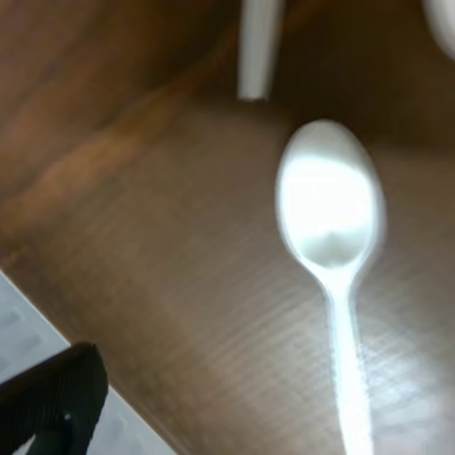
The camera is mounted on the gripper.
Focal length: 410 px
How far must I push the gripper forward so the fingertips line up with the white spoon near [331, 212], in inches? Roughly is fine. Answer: 3 in
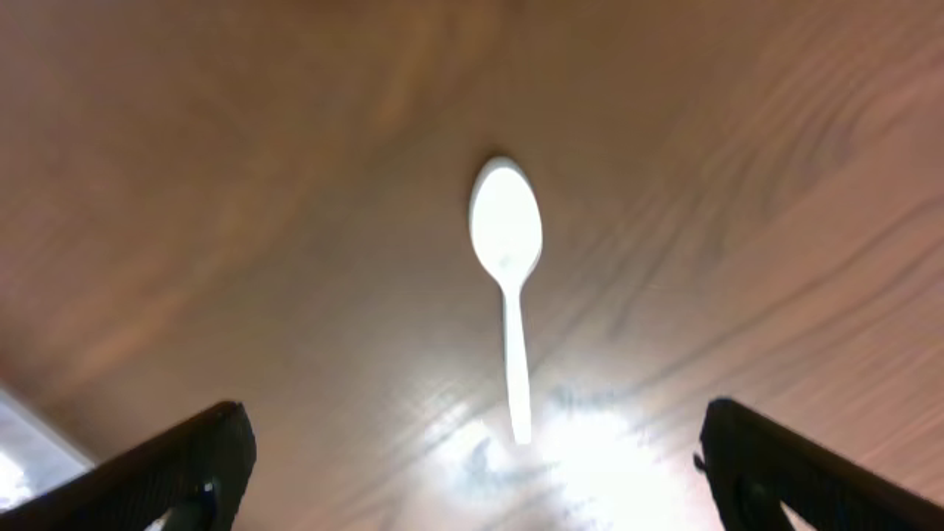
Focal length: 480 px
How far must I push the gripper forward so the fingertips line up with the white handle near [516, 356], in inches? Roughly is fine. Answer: 7 in
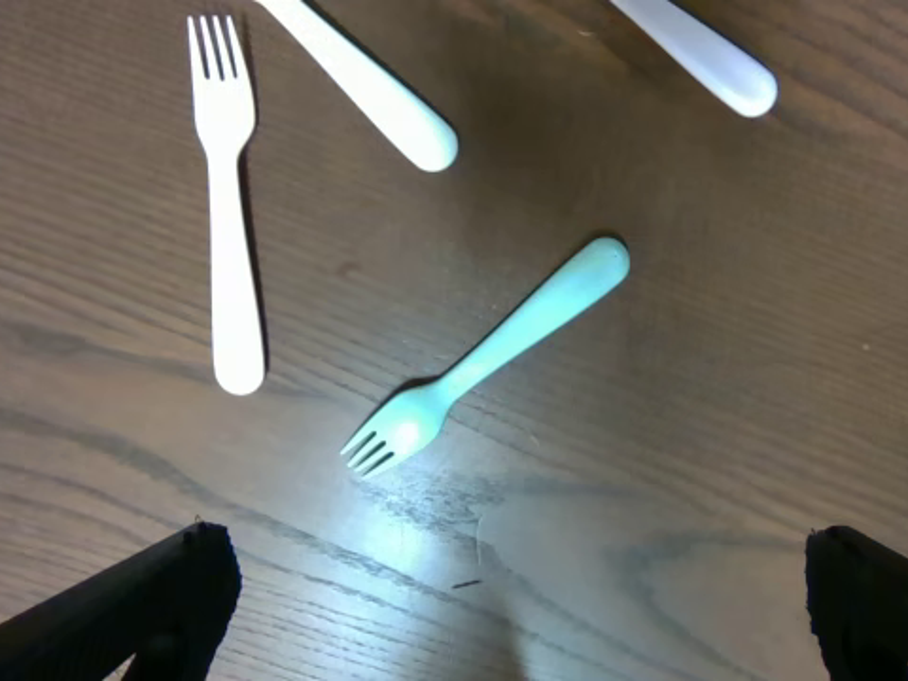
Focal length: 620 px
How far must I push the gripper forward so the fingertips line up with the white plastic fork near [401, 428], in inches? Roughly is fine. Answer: 6 in
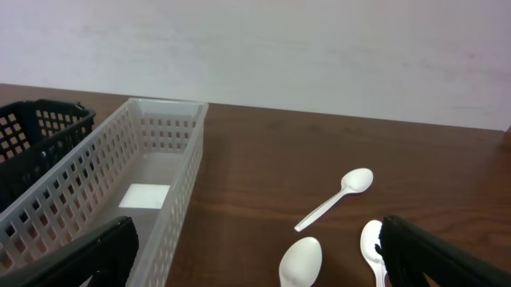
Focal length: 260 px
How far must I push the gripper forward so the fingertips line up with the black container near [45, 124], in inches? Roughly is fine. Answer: 11 in
